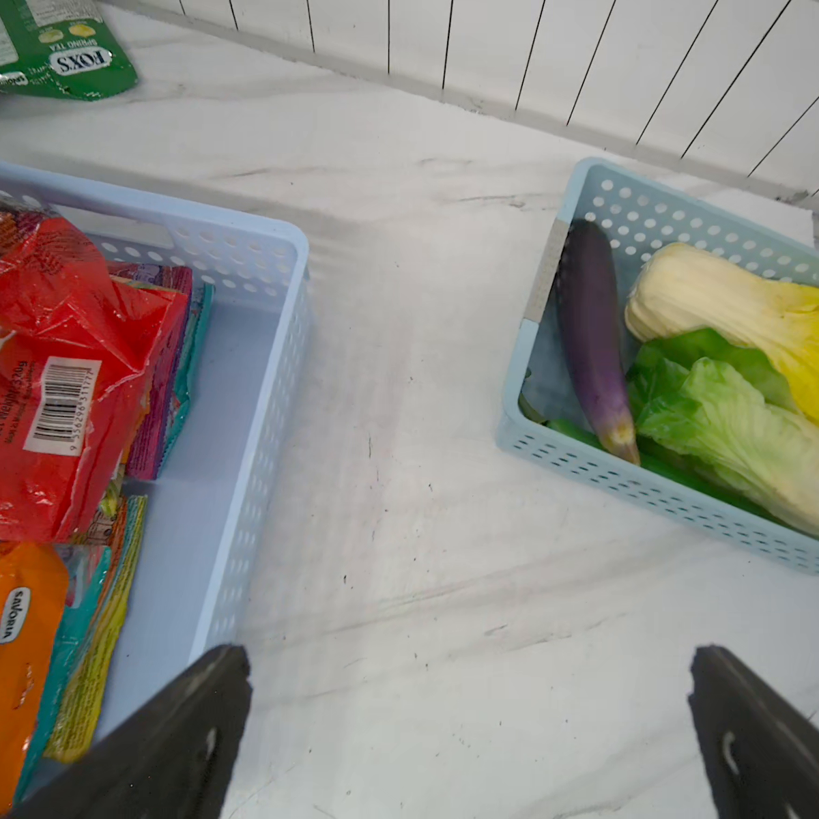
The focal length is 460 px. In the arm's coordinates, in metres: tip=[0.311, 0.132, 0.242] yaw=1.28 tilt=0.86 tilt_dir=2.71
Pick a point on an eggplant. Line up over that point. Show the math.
Eggplant: pixel (585, 291)
Where the gripper would land: (412, 627)
Error right in the picture ≈ 0.112 m
Error up in the picture ≈ 0.217 m
Picture right, in the arm's axes = (cos(yaw), sin(yaw)) = (cos(1.28), sin(1.28)) = (0.287, 0.958)
Picture up, in the arm's axes = (-sin(yaw), cos(yaw)) = (-0.958, 0.287)
Move = error right × picture right + error up × picture up = 0.112 × (0.287, 0.958) + 0.217 × (-0.958, 0.287) = (-0.176, 0.170) m
Target = tip + move = (0.311, 0.132) + (-0.176, 0.170) = (0.135, 0.302) m
Length of the move = √((-0.176)² + 0.170²) = 0.245 m
Lined up before moving (within 0.02 m)? 0.245 ≥ 0.02, so no
